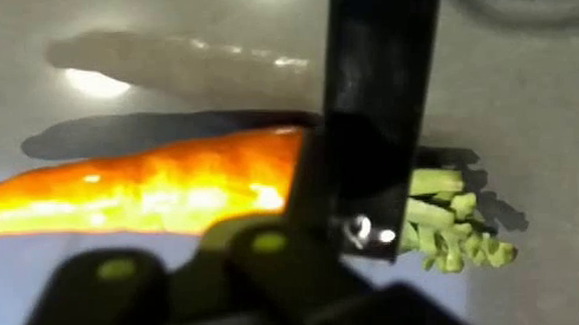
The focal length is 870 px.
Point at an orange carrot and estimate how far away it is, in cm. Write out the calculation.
Position in the image: (170, 189)
Opposite edges: (111, 157), (123, 231)
Apparent size = sqrt((123 - 111)**2 + (231 - 157)**2) = 75 px
True size ~ 2.6 cm
Depth = focal length * true size / apparent size = 870 * 2.6 / 75 = 30.2 cm
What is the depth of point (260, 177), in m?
0.30
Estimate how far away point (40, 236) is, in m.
0.39
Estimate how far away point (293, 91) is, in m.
0.32
